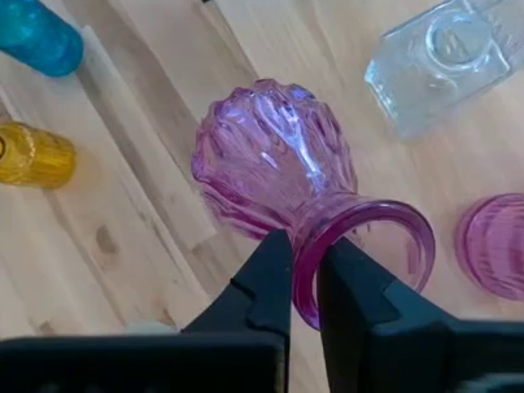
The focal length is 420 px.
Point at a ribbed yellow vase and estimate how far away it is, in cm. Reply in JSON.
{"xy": [23, 156], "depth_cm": 38.3}
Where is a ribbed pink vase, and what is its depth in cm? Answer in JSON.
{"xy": [274, 175], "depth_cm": 12.8}
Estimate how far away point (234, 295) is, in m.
0.07
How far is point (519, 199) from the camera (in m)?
0.24
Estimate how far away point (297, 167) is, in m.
0.13
